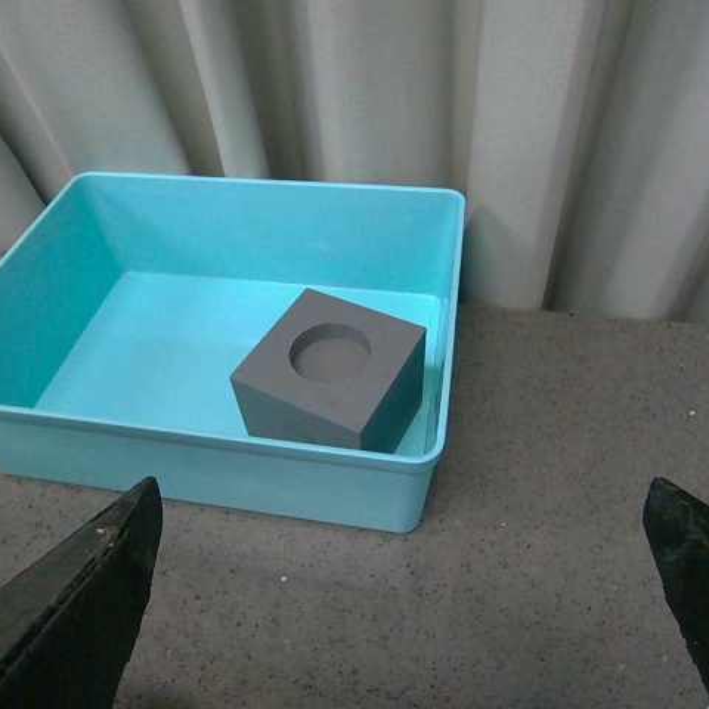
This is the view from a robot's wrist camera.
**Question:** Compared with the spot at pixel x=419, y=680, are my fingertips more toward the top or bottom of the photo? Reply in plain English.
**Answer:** The fingertips are closer to the top edge than the spot at pixel x=419, y=680.

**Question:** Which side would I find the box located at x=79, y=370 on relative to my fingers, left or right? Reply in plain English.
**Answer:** To grasp the box located at x=79, y=370, the jaws have to slide left.

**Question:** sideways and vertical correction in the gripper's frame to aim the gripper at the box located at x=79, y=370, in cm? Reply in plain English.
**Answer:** To center the box located at x=79, y=370 on the tool axis, the gripper moves 22.2 centimeters to the left and 17.3 centimeters down.

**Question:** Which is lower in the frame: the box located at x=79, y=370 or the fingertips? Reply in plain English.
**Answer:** The fingertips are lower in the frame.

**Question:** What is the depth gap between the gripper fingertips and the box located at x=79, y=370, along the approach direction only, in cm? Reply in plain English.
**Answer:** The axial distance from the jaws to the box located at x=79, y=370 is 32.9 centimeters.

